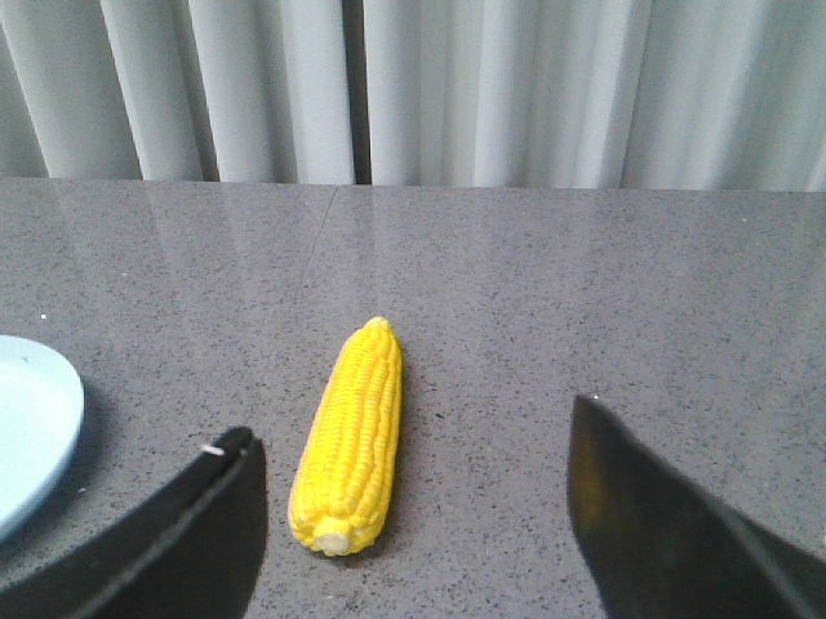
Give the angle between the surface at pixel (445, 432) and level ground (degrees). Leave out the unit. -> 0
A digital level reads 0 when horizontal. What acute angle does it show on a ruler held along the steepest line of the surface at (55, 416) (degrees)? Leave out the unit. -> 28
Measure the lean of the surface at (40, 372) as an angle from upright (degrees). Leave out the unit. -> 43
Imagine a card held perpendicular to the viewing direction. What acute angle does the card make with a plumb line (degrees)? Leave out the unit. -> 35
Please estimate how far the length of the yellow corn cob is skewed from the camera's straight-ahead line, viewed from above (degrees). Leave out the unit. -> 6
